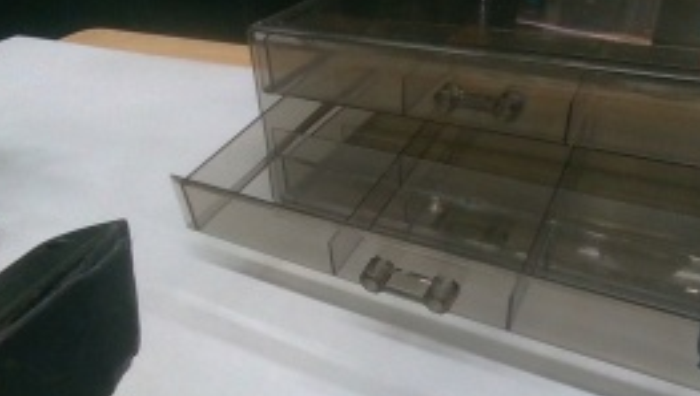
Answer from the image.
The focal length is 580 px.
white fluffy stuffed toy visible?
no
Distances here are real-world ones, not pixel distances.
Between the point at (432, 131) and the point at (525, 144), how far is it? Tell me briefly.
Looks like 0.041 m.
how far away is the point at (525, 160) from the drawer box located at (541, 65)
Tell me briefly.
0.042 m or so.
depth from camera for the point at (137, 394)
Tell me briefly.
About 0.231 m from the camera.
